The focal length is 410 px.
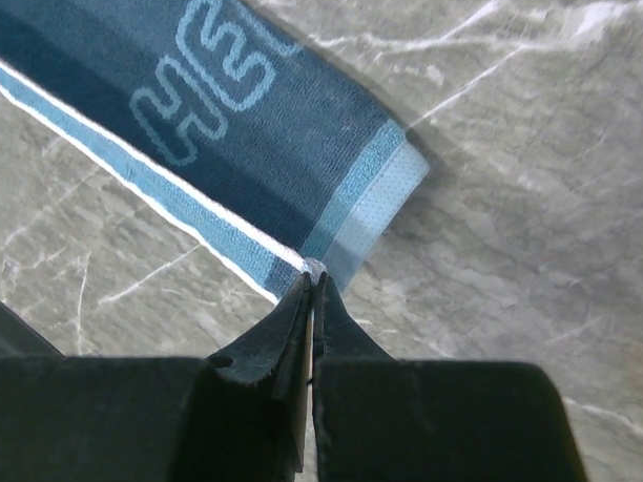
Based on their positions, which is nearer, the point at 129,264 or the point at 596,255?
the point at 596,255

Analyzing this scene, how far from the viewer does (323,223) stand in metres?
0.200

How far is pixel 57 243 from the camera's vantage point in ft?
1.036

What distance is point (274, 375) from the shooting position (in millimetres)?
65

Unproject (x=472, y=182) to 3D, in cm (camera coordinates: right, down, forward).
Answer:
(6.6, -2.6, 17.9)

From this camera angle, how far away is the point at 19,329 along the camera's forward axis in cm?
39.8

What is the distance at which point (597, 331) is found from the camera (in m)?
0.187

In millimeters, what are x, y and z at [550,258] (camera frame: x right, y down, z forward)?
(102, 8, 180)

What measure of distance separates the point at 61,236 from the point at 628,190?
13.79 inches

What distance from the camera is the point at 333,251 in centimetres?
20.3

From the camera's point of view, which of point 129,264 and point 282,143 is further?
point 129,264

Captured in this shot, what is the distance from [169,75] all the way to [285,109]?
0.066 metres

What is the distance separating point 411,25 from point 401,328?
0.150 meters

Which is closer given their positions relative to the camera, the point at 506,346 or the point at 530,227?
the point at 530,227

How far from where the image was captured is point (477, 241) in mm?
190

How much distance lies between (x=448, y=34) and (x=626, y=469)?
0.236m

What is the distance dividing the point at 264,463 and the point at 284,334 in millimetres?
33

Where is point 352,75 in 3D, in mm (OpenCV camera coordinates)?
(14, -72, 178)

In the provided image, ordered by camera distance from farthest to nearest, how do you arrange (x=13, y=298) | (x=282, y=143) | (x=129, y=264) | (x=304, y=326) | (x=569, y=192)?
(x=13, y=298) → (x=129, y=264) → (x=282, y=143) → (x=569, y=192) → (x=304, y=326)

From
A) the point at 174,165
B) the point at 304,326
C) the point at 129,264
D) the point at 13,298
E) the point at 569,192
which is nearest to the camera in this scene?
the point at 304,326

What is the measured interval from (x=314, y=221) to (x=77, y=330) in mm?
276

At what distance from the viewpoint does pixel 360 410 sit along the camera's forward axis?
32 mm

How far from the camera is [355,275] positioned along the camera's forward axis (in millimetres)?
224
